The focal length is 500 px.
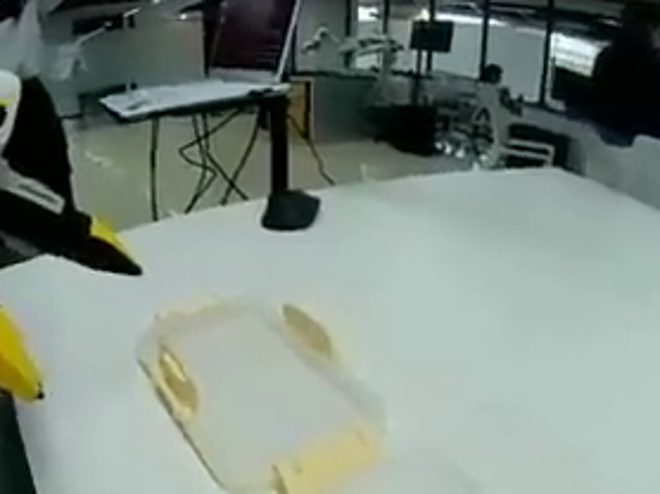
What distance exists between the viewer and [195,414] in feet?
0.92

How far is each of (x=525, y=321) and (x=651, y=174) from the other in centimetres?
82.7

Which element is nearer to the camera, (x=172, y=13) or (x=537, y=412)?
(x=537, y=412)

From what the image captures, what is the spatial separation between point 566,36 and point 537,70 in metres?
0.41

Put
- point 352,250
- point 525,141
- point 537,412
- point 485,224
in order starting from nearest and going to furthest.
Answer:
point 537,412, point 352,250, point 485,224, point 525,141

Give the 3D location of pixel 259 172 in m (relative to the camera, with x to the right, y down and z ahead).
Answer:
(-0.396, -0.442, 2.869)

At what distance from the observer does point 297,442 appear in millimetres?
264

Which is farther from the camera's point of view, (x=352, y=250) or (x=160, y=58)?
(x=160, y=58)

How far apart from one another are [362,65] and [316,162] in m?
1.53

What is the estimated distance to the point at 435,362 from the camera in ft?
1.13

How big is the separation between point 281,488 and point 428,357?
0.16m

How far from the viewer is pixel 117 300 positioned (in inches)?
16.52

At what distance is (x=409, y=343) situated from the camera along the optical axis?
0.36 metres

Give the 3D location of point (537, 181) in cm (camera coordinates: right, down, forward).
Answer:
(39.1, -14.0, 89.5)

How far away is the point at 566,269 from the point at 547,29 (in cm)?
408.2

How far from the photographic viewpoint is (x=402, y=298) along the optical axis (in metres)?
0.43

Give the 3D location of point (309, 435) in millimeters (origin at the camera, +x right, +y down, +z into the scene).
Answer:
(-11, 107, 270)

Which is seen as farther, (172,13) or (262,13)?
(172,13)

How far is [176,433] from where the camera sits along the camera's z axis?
0.880 feet

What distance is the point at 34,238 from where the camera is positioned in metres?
0.28

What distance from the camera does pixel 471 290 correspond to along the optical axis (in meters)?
0.45

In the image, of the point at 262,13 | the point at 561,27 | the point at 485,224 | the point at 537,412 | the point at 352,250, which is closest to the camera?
the point at 537,412

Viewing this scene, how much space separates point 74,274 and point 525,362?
43.3cm
